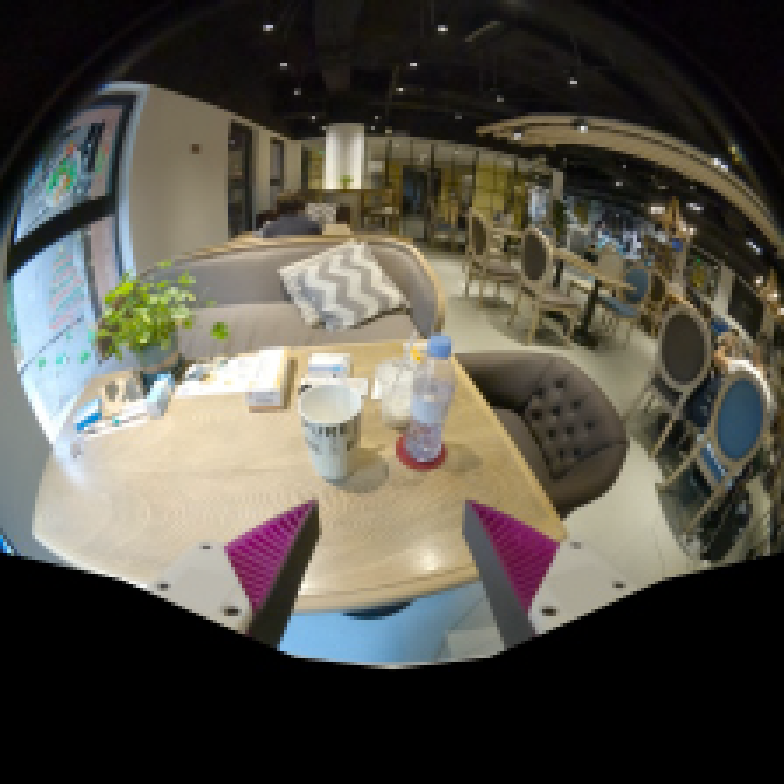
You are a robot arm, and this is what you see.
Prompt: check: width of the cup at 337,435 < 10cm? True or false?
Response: true

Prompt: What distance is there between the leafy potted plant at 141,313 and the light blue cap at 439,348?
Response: The real-world distance between the leafy potted plant at 141,313 and the light blue cap at 439,348 is approximately 64.7cm.

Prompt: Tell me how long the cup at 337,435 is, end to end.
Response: At full length, the cup at 337,435 measures close to 14.0cm.

